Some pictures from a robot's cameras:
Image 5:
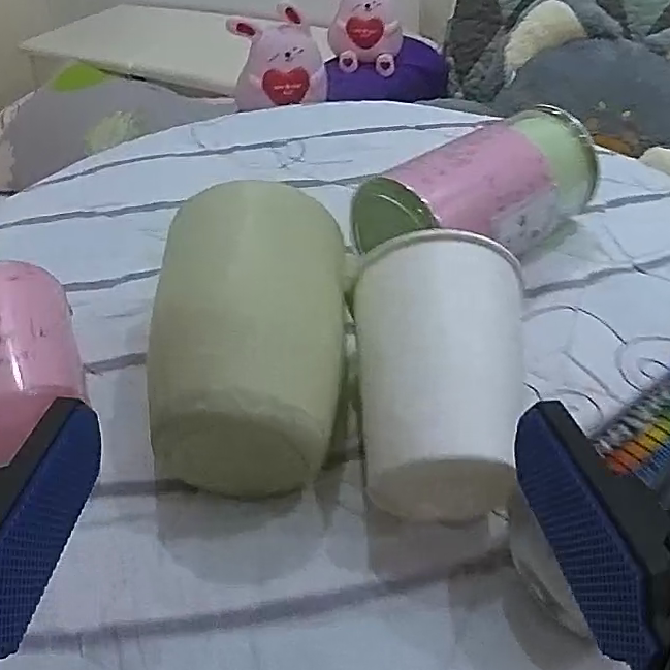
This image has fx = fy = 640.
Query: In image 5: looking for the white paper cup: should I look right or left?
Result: right
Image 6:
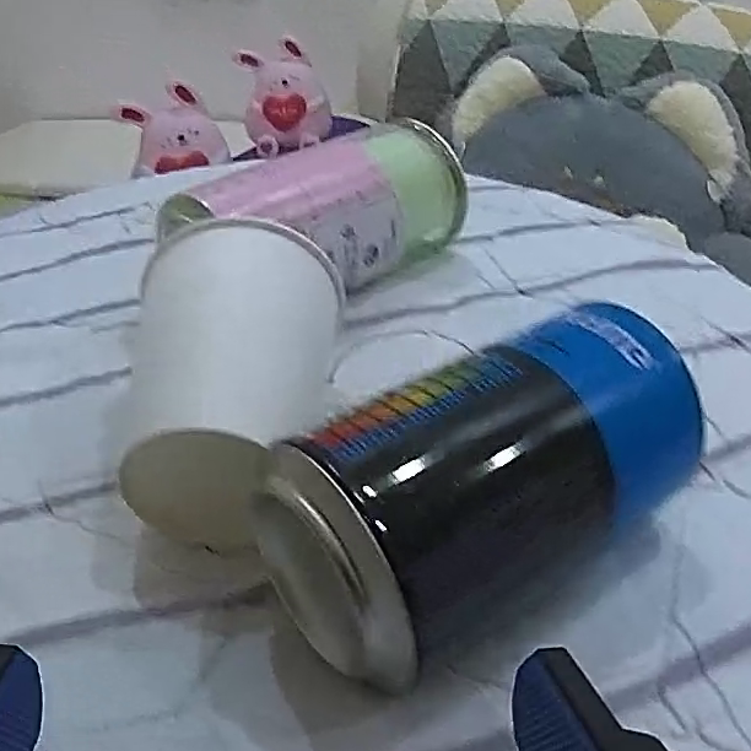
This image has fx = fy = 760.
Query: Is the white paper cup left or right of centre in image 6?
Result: left
